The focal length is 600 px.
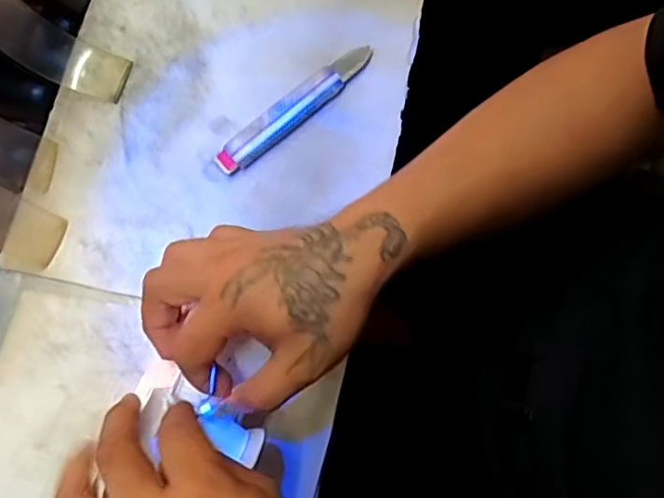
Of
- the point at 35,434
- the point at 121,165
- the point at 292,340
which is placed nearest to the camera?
the point at 292,340

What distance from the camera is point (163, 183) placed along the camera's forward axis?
1.684 ft

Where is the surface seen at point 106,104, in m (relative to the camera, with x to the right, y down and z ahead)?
(-0.192, -0.123, 0.525)

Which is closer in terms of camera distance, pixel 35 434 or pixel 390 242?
pixel 390 242

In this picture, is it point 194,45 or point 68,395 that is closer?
point 68,395

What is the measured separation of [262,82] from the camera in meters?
0.528

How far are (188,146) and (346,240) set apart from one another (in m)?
0.239

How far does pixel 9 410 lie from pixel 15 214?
151 millimetres

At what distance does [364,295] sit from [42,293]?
0.976ft

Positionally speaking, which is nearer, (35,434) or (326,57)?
(35,434)

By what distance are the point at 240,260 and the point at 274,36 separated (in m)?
0.271

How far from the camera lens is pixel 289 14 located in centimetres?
53.3

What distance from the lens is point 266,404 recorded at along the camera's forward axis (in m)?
0.356

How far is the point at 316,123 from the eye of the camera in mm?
511

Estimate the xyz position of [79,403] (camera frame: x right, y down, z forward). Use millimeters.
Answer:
(-194, 119, 474)

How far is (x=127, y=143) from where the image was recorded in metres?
0.522

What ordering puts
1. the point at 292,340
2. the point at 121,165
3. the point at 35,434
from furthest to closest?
the point at 121,165, the point at 35,434, the point at 292,340

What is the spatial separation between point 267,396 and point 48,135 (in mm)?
321

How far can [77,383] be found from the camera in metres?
0.479

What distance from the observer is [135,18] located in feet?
1.789

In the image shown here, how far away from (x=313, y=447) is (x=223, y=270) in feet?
0.624

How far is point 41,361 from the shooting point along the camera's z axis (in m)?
0.483

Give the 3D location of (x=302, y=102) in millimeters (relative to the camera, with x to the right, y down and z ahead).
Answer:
(-25, -125, 515)
